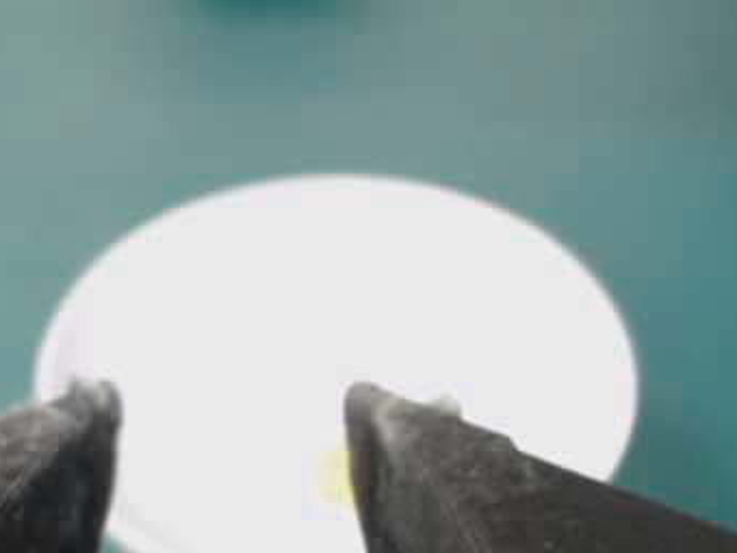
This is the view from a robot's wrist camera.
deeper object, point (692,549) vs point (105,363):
point (105,363)
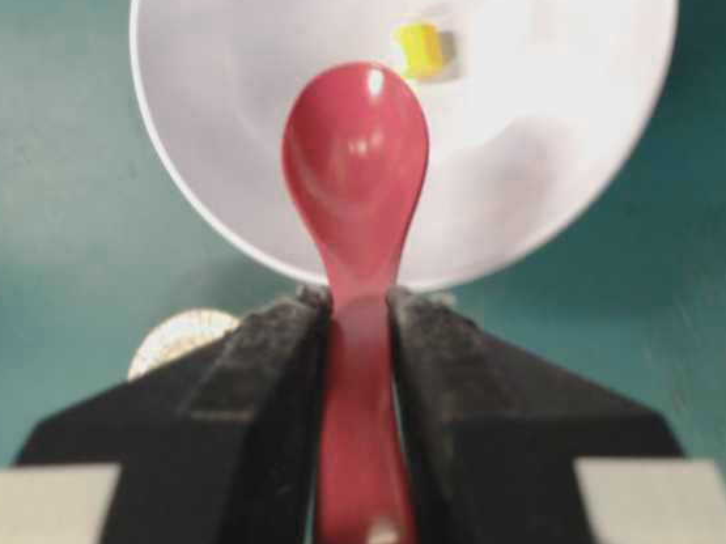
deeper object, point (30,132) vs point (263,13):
point (30,132)
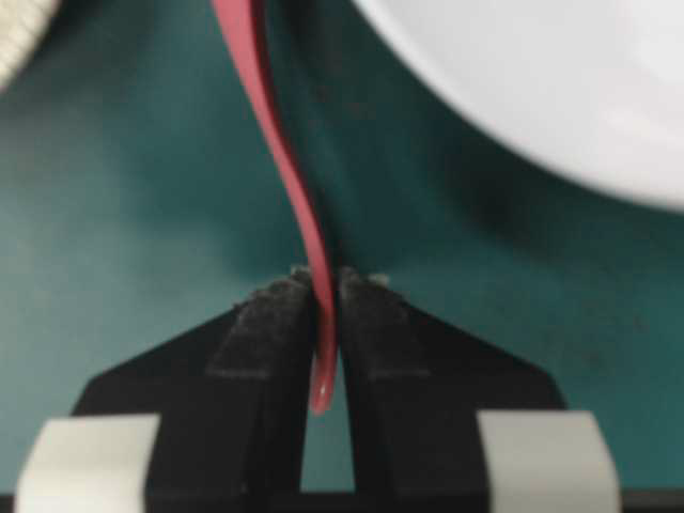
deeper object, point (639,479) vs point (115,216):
point (639,479)
